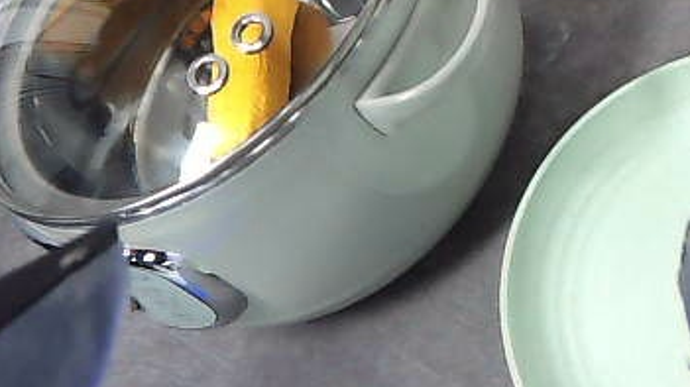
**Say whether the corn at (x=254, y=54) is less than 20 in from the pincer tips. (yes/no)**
yes

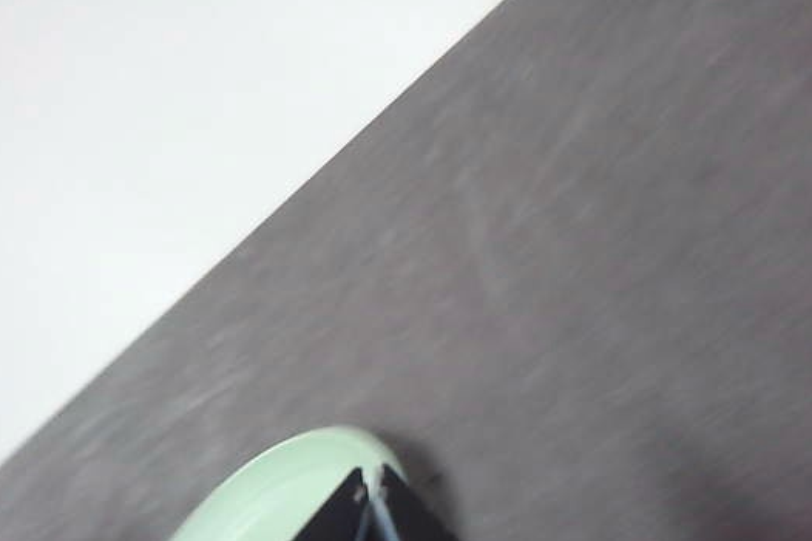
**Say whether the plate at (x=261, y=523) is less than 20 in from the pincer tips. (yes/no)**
yes

